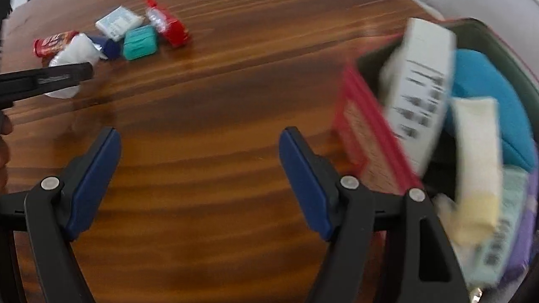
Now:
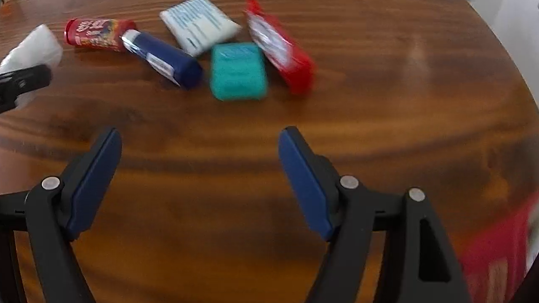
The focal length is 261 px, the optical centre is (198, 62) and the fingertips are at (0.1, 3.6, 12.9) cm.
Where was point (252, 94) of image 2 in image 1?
[147, 51]
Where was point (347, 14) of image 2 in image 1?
out of view
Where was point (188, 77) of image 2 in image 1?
[110, 52]
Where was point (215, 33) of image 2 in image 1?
[127, 25]
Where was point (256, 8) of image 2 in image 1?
[153, 3]
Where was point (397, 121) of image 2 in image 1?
[252, 45]
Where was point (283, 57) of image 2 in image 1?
[162, 25]
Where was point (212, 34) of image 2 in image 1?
[125, 26]
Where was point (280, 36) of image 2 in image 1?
[161, 14]
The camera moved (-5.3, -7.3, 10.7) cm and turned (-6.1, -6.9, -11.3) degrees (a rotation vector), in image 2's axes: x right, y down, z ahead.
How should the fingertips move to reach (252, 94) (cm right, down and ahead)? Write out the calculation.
In image 1: (147, 51)
Lens distortion: small
Without the rotation = (147, 51) rotated by (6.1, 6.9, 11.3) degrees = (184, 17)
Disparity in y = 17 - 94 = -77 px
Pixels from centre = 17 - 62 = -45 px
Depth = (focal length * move down - pixels from centre * move ahead) / disparity = (261 * (-7.3) - (-45) * 10.7) / (-77) = (-1905.3 - (-481.5)) / (-77) = -1423.8 / (-77) = 18.5 cm
Right of the camera ≈ 4.0 cm
Down from the camera ≈ 2.3 cm
Offset = (right, down, depth) - fingertips = (4.0, 2.3, 18.5) - (0.1, 3.6, 12.9) = (3.9, -1.3, 5.6) cm
Between the fingers? no
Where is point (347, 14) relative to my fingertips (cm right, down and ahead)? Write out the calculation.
In image 1: out of view, so can't triangulate
Estimated depth ≈ 24.2 cm
Right of the camera ≈ 15.9 cm
Down from the camera ≈ -5.1 cm
Offset = (right, down, depth) - fingertips = (15.9, -5.1, 24.2) - (0.1, 3.6, 12.9) = (15.8, -8.7, 11.3) cm
Between the fingers? no
